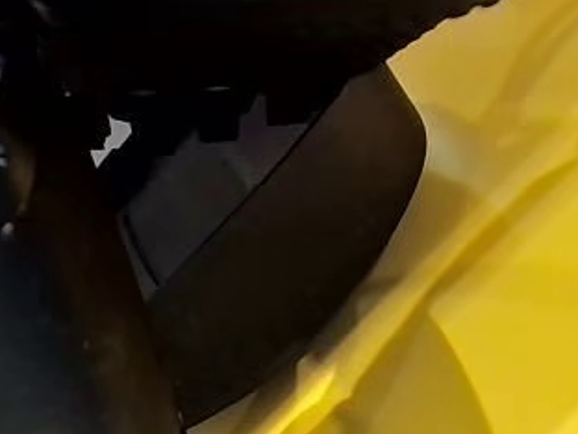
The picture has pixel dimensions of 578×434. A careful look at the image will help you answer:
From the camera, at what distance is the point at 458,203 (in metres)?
0.143

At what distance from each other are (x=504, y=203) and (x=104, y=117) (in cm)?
9.8

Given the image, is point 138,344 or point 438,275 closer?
point 138,344

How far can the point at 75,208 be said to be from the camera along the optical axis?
5.4 centimetres

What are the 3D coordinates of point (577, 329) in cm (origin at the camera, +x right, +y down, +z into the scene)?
(4.7, 2.0, 10.5)

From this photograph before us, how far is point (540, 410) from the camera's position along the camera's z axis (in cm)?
9.8

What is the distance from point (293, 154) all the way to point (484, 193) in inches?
1.86

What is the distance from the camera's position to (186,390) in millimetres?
124

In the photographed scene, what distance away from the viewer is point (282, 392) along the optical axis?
0.441 feet

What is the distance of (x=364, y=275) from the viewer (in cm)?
13.7

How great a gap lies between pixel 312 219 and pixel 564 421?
0.193ft

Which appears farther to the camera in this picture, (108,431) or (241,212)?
(241,212)

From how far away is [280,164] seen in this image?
0.118m

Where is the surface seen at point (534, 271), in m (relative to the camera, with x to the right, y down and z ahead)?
(0.045, 0.011, 0.118)

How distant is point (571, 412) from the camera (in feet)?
0.312

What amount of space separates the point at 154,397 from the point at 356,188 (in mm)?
79

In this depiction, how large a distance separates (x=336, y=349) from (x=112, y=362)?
0.272 feet

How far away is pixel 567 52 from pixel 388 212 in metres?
0.059

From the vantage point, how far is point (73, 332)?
53 millimetres

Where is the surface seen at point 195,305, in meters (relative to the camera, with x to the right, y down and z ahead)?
(-0.020, 0.019, 0.120)

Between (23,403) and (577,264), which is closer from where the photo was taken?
(23,403)
